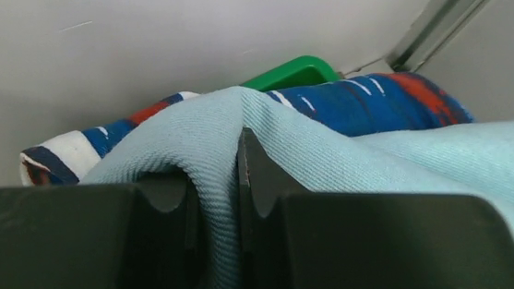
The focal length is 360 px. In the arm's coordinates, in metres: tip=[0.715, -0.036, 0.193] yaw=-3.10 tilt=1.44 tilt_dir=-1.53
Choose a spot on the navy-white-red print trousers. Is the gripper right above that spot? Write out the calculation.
Navy-white-red print trousers: pixel (368, 104)
Where the gripper would land: (223, 137)
Gap right in the picture ≈ 0.086 m
Gap up in the picture ≈ 0.044 m
Picture right, in the arm's axes = (cos(yaw), sin(yaw)) = (cos(-3.10), sin(-3.10)) = (-0.999, -0.042)
Picture up, in the arm's axes = (-sin(yaw), cos(yaw)) = (0.042, -0.999)
Move = gap right × picture right + gap up × picture up = 0.086 × (-0.999, -0.042) + 0.044 × (0.042, -0.999) = (-0.084, -0.048) m
Target = tip + move = (0.715, -0.036) + (-0.084, -0.048) = (0.631, -0.084) m
Distance to move = √((-0.084)² + (-0.048)²) = 0.097 m
Lined up (within 0.02 m)? 0.097 ≥ 0.02, so no
